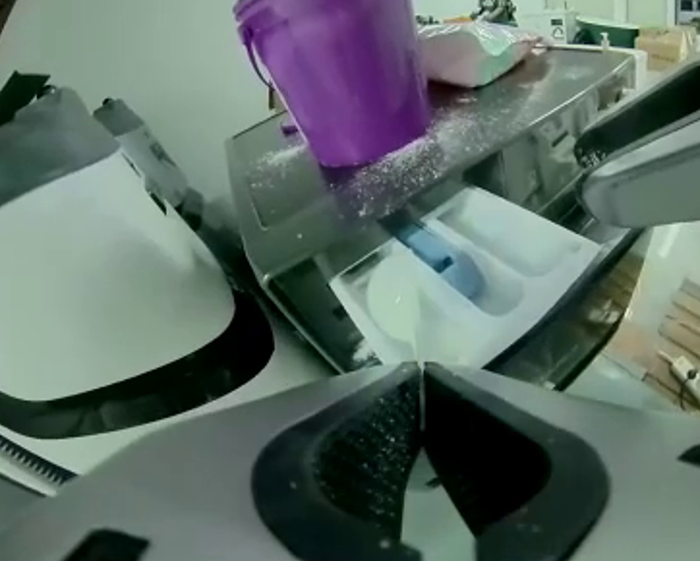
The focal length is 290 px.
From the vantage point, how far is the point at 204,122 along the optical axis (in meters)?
1.28

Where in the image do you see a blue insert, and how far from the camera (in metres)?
[447, 267], 0.216 metres

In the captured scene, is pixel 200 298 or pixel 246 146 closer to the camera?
pixel 200 298

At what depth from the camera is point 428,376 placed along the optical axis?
0.351ft

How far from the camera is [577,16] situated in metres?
2.62

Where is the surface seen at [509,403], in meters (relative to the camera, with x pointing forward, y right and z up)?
(0.077, 0.044, -0.038)

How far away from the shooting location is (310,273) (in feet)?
0.67

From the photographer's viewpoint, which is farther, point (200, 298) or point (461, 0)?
point (461, 0)

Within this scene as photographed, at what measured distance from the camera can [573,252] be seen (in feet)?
0.53

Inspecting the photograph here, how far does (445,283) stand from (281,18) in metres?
0.23

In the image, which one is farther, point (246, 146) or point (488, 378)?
point (246, 146)

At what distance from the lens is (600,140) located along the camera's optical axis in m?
0.10

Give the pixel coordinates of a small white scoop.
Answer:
(412, 298)

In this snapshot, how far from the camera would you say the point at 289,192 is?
0.873ft

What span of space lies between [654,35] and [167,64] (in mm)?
5481

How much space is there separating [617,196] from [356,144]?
0.693 ft

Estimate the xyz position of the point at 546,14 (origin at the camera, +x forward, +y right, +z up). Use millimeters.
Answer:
(2745, 2978, 4187)

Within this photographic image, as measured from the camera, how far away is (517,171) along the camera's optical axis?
0.712 ft
